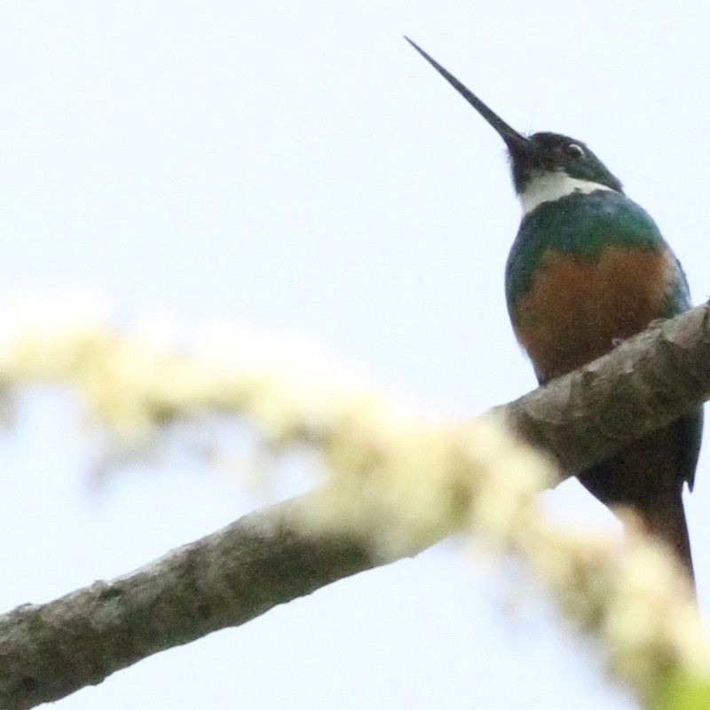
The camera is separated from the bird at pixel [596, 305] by 636 mm.
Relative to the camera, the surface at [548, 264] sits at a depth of 660 mm.
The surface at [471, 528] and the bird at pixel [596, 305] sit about 354 mm from each other.
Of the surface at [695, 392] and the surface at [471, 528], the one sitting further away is the surface at [695, 392].
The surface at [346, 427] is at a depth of 287 mm.
